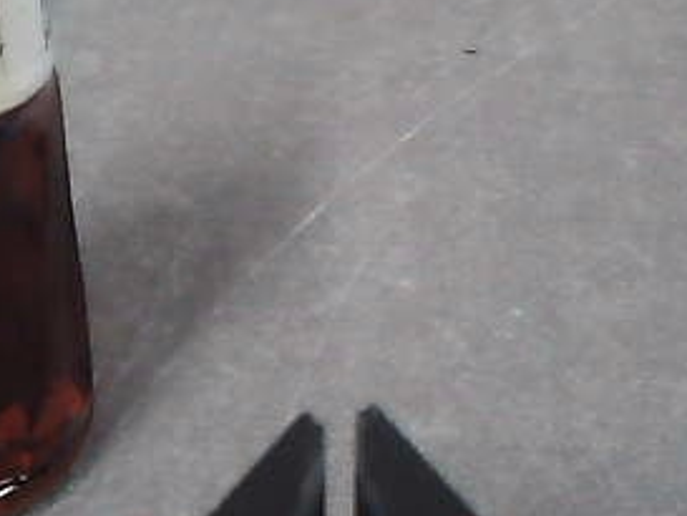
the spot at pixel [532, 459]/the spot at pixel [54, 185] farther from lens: The spot at pixel [532, 459].
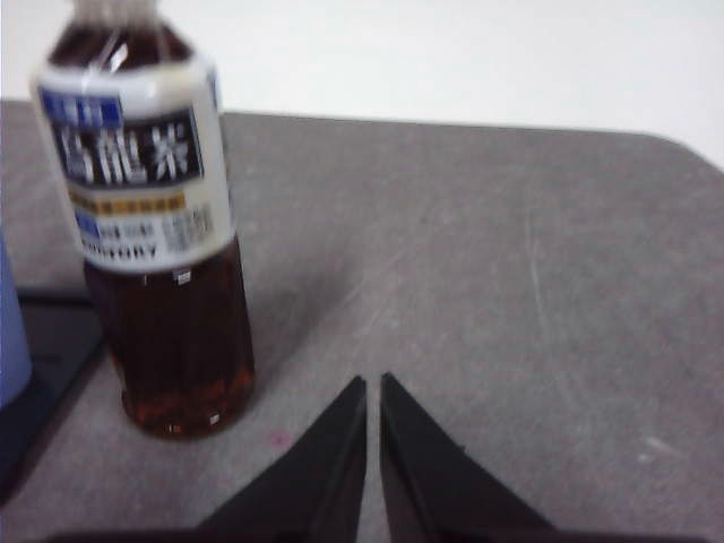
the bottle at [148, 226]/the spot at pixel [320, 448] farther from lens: The bottle at [148, 226].
